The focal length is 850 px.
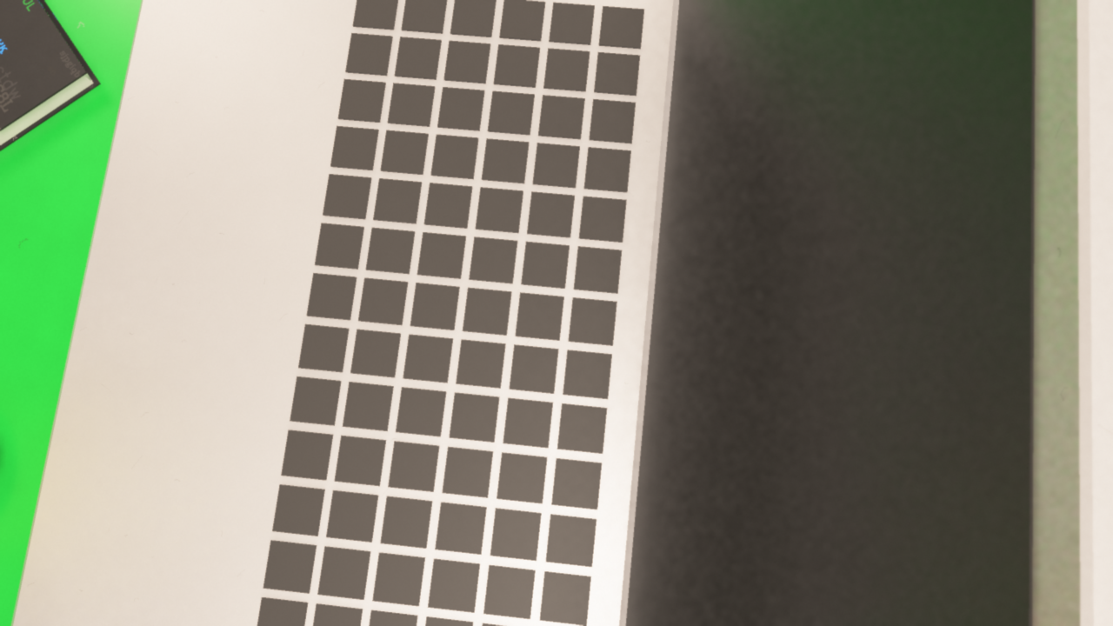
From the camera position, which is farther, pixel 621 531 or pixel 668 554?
pixel 621 531

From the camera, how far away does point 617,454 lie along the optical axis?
11.64 inches

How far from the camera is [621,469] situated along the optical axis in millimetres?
295

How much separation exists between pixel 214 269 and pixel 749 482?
0.695 feet

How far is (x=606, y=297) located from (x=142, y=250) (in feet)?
0.566

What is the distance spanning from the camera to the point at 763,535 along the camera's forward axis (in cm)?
19.3

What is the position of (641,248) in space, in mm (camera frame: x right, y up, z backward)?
(31, 23, -309)

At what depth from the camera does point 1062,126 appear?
122 millimetres

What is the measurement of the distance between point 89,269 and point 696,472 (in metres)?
0.234

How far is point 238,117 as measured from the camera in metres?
0.324

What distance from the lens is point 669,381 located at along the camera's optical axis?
0.268 meters

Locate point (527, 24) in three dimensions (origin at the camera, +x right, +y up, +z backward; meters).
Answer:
(-0.011, 0.110, -0.326)

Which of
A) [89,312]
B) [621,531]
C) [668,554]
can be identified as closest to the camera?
[668,554]

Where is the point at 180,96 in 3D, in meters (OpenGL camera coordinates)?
(-0.144, 0.083, -0.327)

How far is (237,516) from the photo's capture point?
297mm

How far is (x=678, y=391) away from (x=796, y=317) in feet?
0.240

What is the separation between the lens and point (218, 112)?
325 mm

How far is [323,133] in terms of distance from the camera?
322 millimetres

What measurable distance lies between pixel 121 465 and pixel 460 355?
0.126 m

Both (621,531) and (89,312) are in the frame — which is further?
(89,312)

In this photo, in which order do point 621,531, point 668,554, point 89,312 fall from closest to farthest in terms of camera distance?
point 668,554 → point 621,531 → point 89,312

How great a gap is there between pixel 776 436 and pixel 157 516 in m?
0.221
